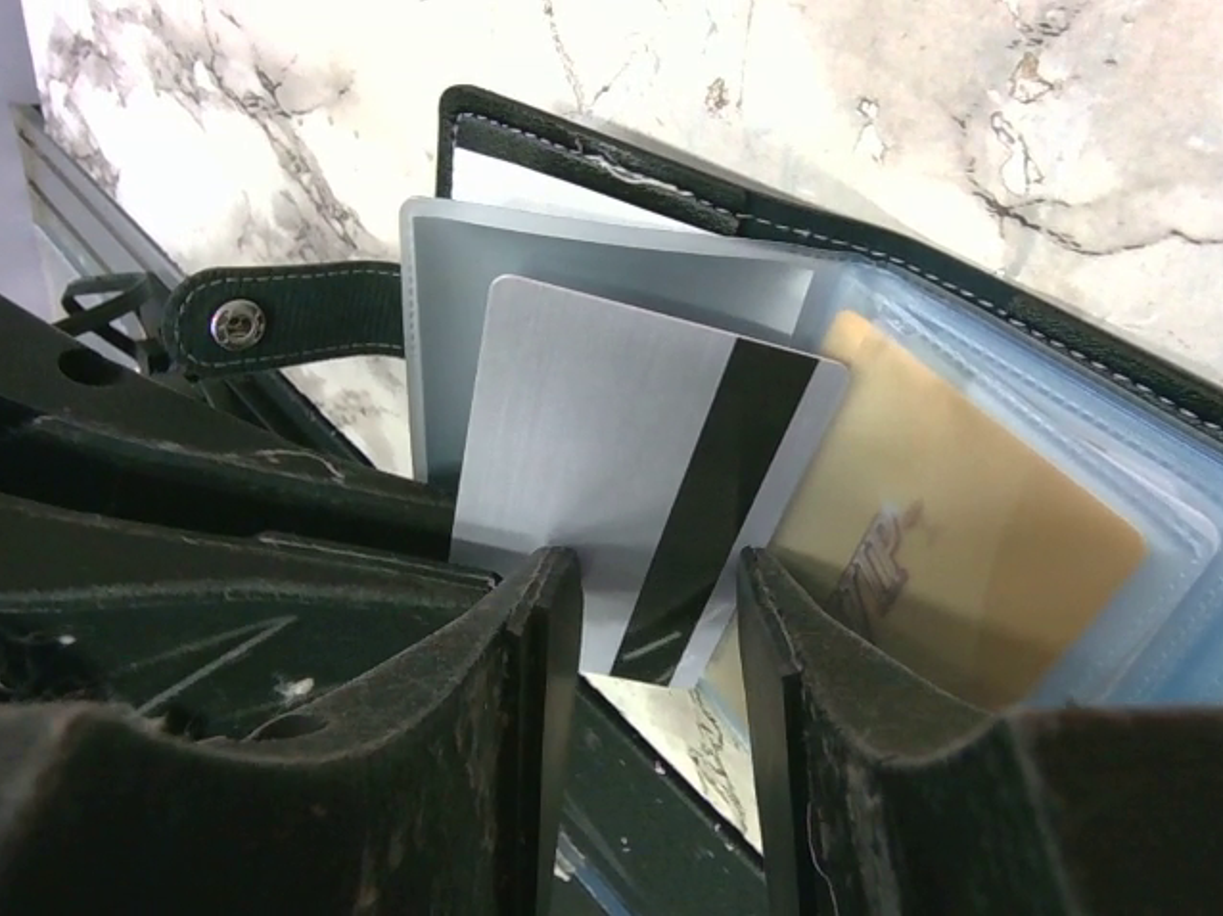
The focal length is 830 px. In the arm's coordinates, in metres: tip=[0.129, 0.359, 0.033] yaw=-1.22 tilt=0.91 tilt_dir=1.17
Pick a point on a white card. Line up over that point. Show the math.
White card: at (650, 416)
Where the gripper would land: (658, 566)
Error right in the image ≈ 0.007 m
Error up in the image ≈ 0.030 m
Image right, in the arm's axes = (cos(yaw), sin(yaw)) = (cos(-1.22), sin(-1.22)) = (0.344, -0.939)
Image up, in the arm's axes = (-sin(yaw), cos(yaw)) = (0.939, 0.344)
Move = error right × image right + error up × image up = 0.007 × (0.344, -0.939) + 0.030 × (0.939, 0.344) = (0.031, 0.004) m
New position = tip + move = (0.129, 0.359) + (0.031, 0.004) = (0.160, 0.363) m
Length of the move = √(0.031² + 0.004²) = 0.031 m
Already lined up (within 0.02 m)? 0.031 ≥ 0.02, so no
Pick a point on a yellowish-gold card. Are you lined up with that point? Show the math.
Yellowish-gold card: at (949, 543)
Where the gripper would land: (658, 566)
Error right in the image ≈ 0.049 m
Error up in the image ≈ 0.015 m
Image right, in the arm's axes = (cos(yaw), sin(yaw)) = (cos(-1.22), sin(-1.22)) = (0.344, -0.939)
Image up, in the arm's axes = (-sin(yaw), cos(yaw)) = (0.939, 0.344)
Move = error right × image right + error up × image up = 0.049 × (0.344, -0.939) + 0.015 × (0.939, 0.344) = (0.031, -0.041) m
New position = tip + move = (0.129, 0.359) + (0.031, -0.041) = (0.160, 0.318) m
Length of the move = √(0.031² + (-0.041)²) = 0.051 m
Lined up (within 0.02 m)? 0.051 ≥ 0.02, so no
